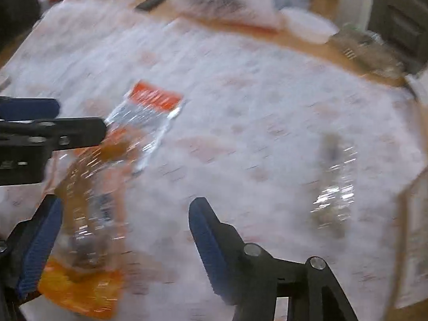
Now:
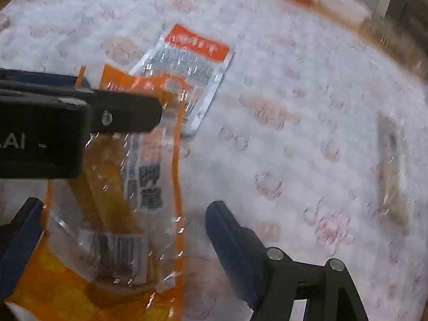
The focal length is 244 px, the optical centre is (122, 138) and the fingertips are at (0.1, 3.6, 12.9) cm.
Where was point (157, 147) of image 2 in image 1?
[113, 181]
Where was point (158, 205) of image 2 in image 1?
[110, 220]
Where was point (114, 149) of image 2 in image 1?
[85, 184]
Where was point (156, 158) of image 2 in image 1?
[112, 188]
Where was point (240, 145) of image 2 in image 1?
[175, 177]
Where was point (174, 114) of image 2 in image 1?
[127, 157]
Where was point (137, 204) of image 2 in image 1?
[97, 219]
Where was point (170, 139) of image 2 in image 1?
[123, 175]
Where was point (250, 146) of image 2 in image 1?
[183, 177]
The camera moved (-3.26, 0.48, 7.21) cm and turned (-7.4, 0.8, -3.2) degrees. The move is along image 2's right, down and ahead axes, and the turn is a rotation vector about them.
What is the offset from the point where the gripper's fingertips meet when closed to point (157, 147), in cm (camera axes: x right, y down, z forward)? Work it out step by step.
In image 1: (113, 181)
Lens distortion: small
Corrected for the turn = (113, 181) rotated by (7.4, -0.8, 3.2) degrees = (108, 148)
Parallax in x = 108 − 157 = -49 px
Pixels from centre = 108 − 122 = -14 px
Depth = (focal length × move right − pixels from centre × move ahead) ÷ parallax = (244 × (-3.26) − (-14) × 7.21) ÷ (-49) = (-795.44 − (-100.94)) ÷ (-49) = -694.5 ÷ (-49) = 14.2 cm
Right of the camera = (x − centre x) × depth ÷ focal length = (157 − 122) × 14.2 ÷ 244 = 2.0 cm
Down from the camera = (y − centre y) × depth ÷ focal length = (147 − 138) × 14.2 ÷ 244 = 0.5 cm
Offset = (right, down, depth) − fingertips = (2.0, 0.5, 14.2) − (0.1, 3.6, 12.9) = (1.9, -3.1, 1.3) cm
If I closed now, would that point be between the fingertips? no
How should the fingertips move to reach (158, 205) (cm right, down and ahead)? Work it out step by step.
In image 1: (110, 220)
Lens distortion: small
Corrected for the turn = (110, 220) rotated by (7.4, -0.8, 3.2) degrees = (103, 185)
Parallax in x = 103 − 158 = -55 px
Pixels from centre = 103 − 122 = -19 px
Depth = (focal length × move right − pixels from centre × move ahead) ÷ parallax = (244 × (-3.26) − (-19) × 7.21) ÷ (-55) = (-795.44 − (-136.99)) ÷ (-55) = -658.45 ÷ (-55) = 12.0 cm
Right of the camera = (x − centre x) × depth ÷ focal length = (158 − 122) × 12.0 ÷ 244 = 1.8 cm
Down from the camera = (y − centre y) × depth ÷ focal length = (205 − 138) × 12.0 ÷ 244 = 3.3 cm
Offset = (right, down, depth) − fingertips = (1.8, 3.3, 12.0) − (0.1, 3.6, 12.9) = (1.7, -0.3, -0.9) cm
If I closed now, would that point be between the fingertips? yes
